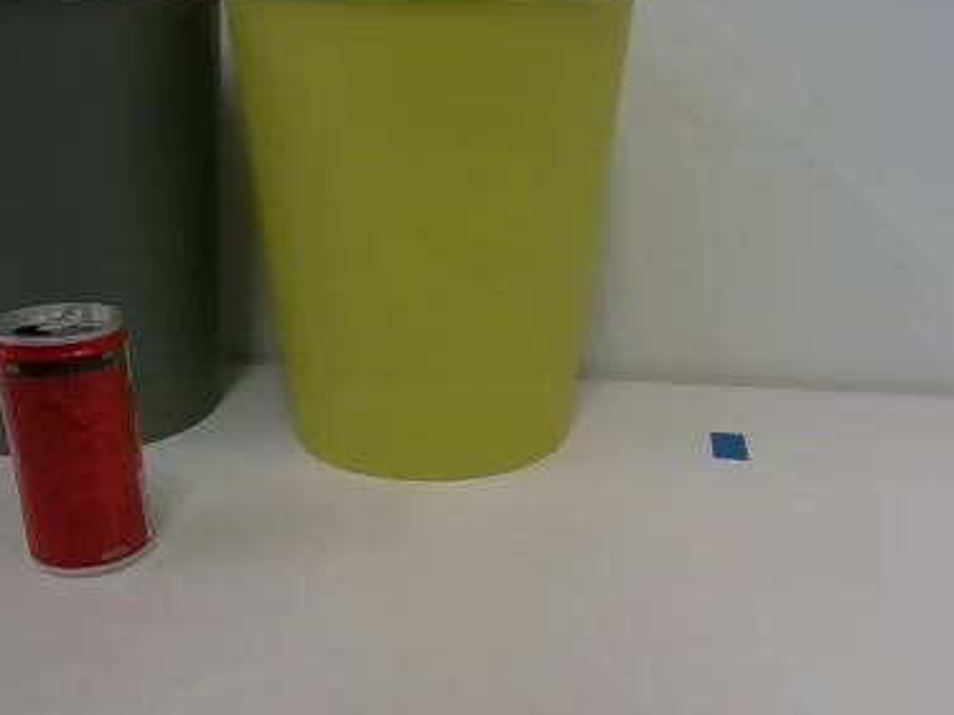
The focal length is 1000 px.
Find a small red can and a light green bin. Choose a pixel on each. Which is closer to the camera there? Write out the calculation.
Small red can: pixel (67, 400), depth ≈ 38.4 cm
Light green bin: pixel (428, 207), depth ≈ 44.5 cm
Compare the depths: 38.4 < 44.5
Closer: small red can
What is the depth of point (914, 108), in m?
0.562
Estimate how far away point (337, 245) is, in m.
0.463
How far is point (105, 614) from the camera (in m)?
0.399
